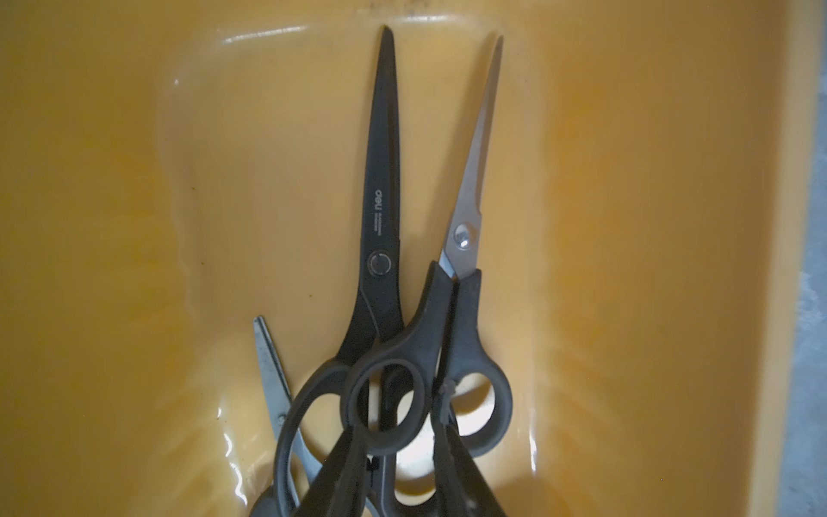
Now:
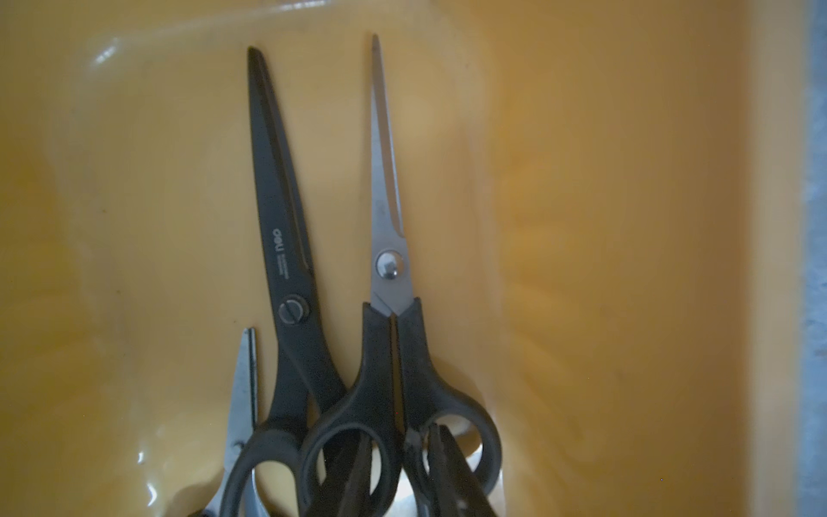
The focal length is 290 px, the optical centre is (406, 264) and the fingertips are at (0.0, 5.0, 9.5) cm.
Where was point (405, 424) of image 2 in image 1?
[448, 373]
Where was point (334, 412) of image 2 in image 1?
[390, 346]
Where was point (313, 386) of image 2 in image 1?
[381, 331]
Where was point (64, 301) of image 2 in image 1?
[160, 268]
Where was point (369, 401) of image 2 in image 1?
[421, 345]
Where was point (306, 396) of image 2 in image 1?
[373, 336]
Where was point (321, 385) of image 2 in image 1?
[386, 332]
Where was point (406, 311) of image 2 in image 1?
[468, 277]
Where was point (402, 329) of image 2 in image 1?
[461, 291]
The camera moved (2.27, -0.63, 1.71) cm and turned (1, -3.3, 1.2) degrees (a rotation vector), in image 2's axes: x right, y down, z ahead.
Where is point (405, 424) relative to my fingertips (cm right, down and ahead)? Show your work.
In image 1: (448, 373)
Lens distortion: small
Without the rotation = (448, 373) rotated by (-1, 3.3, -1.2) degrees = (468, 379)
Disparity in x = 468 - 405 = 63 px
Pixels from centre = 468 - 406 = 62 px
Depth = (focal length * move right - pixels from centre * move ahead) / disparity = (290 * 2.27 - 62 * 1.71) / 63 = (658.3 - 106.02) / 63 = 552.28 / 63 = 8.8 cm
Right of the camera: about 0.0 cm
Down from the camera: about 4.5 cm
From the fingertips = (right, down, depth) - fingertips = (0.0, 4.5, 8.8) - (0.0, 5.0, 9.5) = (0.0, -0.5, -0.7) cm
Would closing now pinch that exact spot? yes
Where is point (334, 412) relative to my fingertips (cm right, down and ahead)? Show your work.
In image 1: (390, 346)
Lens distortion: small
Without the rotation = (390, 346) rotated by (-1, 3.3, -1.2) degrees = (408, 352)
Disparity in x = 408 - 334 = 74 px
Pixels from centre = 408 - 406 = 2 px
Depth = (focal length * move right - pixels from centre * move ahead) / disparity = (290 * 2.27 - 2 * 1.71) / 74 = (658.3 - 3.42) / 74 = 654.88 / 74 = 8.8 cm
Right of the camera: about -2.2 cm
Down from the camera: about 4.2 cm
From the fingertips = (right, down, depth) - fingertips = (-2.2, 4.2, 8.8) - (0.0, 5.0, 9.5) = (-2.2, -0.8, -0.7) cm
Would closing now pinch that exact spot? maybe
